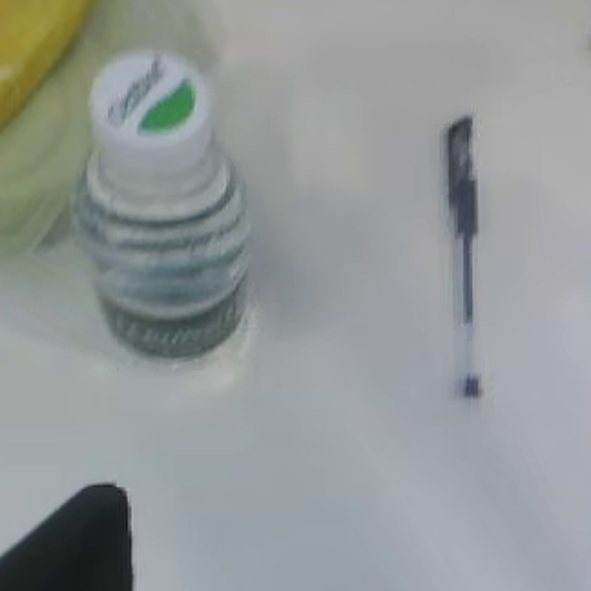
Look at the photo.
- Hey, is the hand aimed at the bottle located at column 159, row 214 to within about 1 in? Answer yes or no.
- no
